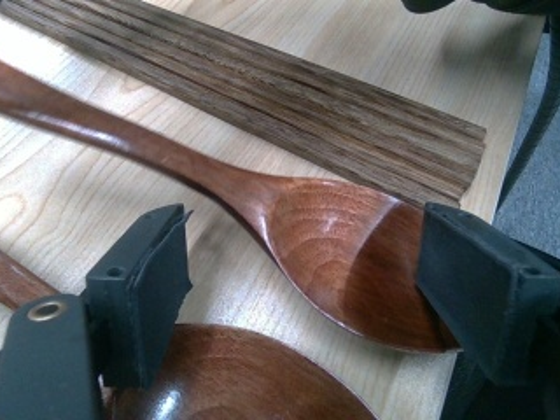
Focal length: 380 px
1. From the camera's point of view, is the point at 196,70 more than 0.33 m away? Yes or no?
No.
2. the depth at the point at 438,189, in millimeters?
121 mm.
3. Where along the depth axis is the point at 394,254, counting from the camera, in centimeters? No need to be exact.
9 cm.
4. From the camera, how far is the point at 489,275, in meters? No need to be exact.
0.07 m.
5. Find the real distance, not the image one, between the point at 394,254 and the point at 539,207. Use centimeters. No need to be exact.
97 cm.
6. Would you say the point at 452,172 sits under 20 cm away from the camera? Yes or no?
Yes.
